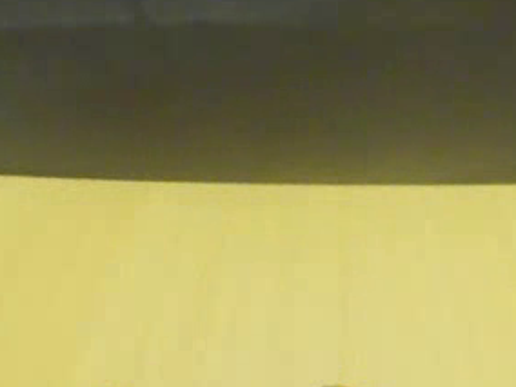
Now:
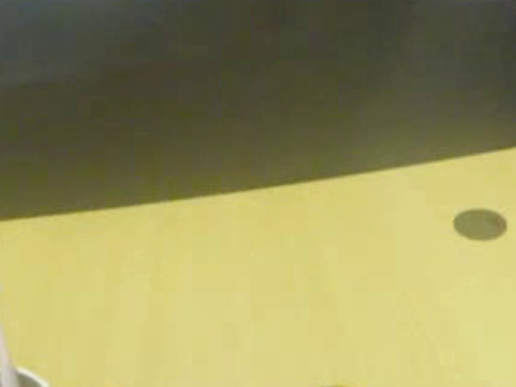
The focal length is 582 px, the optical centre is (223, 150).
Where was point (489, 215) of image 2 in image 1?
out of view
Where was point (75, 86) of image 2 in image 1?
[265, 35]
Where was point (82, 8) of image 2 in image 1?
out of view
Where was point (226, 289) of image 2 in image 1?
[427, 303]
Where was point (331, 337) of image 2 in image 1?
out of view
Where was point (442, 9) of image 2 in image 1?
out of view
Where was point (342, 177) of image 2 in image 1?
out of view
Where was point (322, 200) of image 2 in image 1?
out of view
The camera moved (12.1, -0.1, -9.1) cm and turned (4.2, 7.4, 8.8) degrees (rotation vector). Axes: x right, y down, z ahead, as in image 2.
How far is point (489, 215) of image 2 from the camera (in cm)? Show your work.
Same point in image 1: out of view, so can't triangulate
Depth ≈ 53.9 cm
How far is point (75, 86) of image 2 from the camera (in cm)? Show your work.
Same point in image 1: (265, 35)
Lens distortion: too large to triangulate
Depth ≈ 63.9 cm
